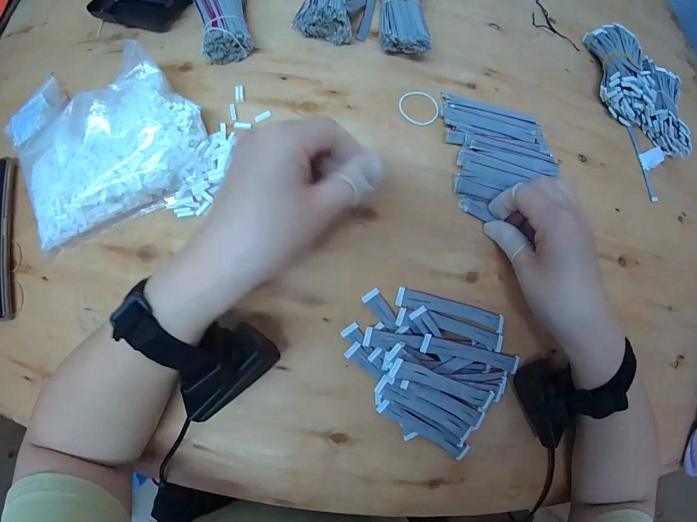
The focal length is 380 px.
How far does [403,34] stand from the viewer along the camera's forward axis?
0.851ft

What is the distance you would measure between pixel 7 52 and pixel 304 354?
0.50 meters

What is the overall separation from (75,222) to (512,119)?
1.198 ft

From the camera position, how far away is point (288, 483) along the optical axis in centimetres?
25.4

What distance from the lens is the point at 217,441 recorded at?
0.26 metres

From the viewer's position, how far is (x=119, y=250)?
0.853ft

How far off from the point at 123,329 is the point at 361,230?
17.5 centimetres

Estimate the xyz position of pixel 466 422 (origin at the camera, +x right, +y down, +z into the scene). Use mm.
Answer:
(92, 117, 252)

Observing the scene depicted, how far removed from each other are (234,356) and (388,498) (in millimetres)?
177

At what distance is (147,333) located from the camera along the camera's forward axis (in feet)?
0.56

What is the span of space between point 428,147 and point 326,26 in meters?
0.13

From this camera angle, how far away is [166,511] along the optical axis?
0.35m

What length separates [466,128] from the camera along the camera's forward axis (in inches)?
10.95

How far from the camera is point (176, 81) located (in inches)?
10.74

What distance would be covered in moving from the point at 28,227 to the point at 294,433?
30.3 centimetres

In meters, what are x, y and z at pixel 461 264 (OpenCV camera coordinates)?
(0.086, 0.002, 0.278)

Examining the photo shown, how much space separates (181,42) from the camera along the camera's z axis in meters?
0.28

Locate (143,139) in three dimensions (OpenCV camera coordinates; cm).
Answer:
(-14.1, -8.8, 22.6)
